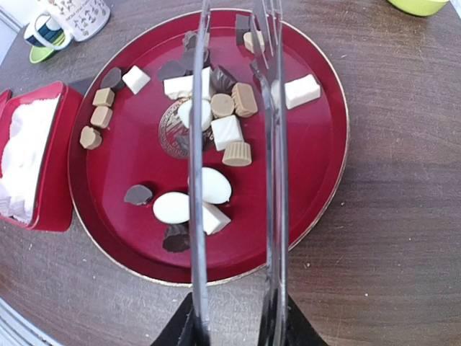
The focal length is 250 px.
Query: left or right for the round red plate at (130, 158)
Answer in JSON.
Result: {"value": "left"}
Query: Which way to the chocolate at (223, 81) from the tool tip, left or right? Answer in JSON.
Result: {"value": "left"}
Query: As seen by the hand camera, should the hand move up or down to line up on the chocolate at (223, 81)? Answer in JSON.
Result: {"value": "up"}
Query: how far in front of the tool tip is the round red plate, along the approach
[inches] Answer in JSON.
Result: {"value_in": 6.7}
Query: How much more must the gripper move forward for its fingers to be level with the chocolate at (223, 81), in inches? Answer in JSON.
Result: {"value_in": 6.9}
